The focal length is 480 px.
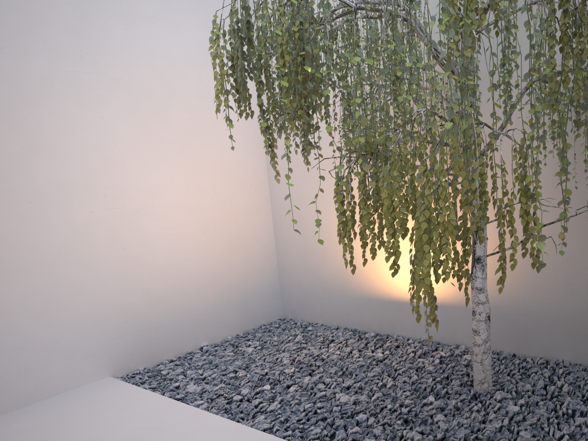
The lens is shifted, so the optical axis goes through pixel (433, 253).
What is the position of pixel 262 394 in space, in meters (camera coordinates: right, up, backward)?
(-0.99, -0.85, -2.89)

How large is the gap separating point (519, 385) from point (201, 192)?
9.26 ft

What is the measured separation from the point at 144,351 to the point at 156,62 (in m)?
2.07

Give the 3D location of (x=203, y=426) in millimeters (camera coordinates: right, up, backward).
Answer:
(-1157, -898, -2503)

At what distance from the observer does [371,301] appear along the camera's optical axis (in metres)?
3.86

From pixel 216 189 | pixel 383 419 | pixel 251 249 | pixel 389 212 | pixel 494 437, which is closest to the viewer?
pixel 389 212

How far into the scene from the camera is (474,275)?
2.64 meters

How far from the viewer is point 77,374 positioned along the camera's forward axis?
3.13 metres

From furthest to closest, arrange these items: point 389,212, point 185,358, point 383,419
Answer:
1. point 185,358
2. point 383,419
3. point 389,212

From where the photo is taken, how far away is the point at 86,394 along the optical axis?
3.03 metres

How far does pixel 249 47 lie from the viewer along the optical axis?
5.96 feet

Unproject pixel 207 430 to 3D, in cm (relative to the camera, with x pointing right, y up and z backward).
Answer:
(-111, -90, -245)

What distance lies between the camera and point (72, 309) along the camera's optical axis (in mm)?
3090

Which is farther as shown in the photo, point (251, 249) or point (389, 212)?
point (251, 249)

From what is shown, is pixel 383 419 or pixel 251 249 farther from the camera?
pixel 251 249

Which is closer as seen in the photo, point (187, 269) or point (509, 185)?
point (509, 185)

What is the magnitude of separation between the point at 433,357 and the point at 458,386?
0.49 meters

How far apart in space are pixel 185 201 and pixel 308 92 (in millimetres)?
2380

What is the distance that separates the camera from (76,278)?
3.10 metres

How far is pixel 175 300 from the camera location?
12.0ft

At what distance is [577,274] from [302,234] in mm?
2373

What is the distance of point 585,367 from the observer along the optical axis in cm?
291

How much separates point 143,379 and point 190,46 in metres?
2.46
